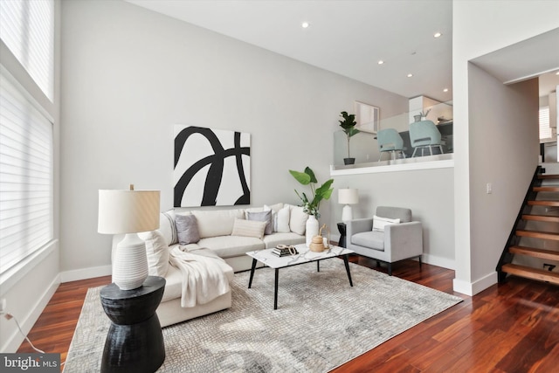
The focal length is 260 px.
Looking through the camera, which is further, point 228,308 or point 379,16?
point 379,16

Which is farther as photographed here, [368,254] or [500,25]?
[368,254]

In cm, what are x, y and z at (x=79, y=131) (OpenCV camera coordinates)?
(-265, -73, 343)

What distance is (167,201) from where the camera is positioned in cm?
403

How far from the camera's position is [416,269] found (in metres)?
3.78

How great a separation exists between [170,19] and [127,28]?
0.68 meters

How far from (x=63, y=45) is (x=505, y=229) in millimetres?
6225

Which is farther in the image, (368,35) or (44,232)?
(368,35)

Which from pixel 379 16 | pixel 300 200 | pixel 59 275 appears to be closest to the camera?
pixel 59 275

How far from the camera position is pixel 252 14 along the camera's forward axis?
13.2 ft

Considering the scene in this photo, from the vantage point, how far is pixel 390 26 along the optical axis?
14.1 ft

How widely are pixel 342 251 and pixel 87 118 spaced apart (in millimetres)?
3766

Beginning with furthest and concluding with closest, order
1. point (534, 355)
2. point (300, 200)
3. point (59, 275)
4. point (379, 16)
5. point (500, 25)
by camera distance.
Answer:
point (300, 200)
point (379, 16)
point (59, 275)
point (500, 25)
point (534, 355)

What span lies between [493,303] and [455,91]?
2356 millimetres

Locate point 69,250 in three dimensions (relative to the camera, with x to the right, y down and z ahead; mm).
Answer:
(-2742, 832, 3385)

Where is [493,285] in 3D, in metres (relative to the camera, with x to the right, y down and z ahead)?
(2.62, 1.21, 3.17)

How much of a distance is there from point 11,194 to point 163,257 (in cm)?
125

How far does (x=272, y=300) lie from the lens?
2.72 meters

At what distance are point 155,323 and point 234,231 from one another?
2290 millimetres

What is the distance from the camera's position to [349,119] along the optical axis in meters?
5.62

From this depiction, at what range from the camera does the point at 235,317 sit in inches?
93.4

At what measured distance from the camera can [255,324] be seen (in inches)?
88.2

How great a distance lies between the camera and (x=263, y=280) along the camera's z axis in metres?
3.30
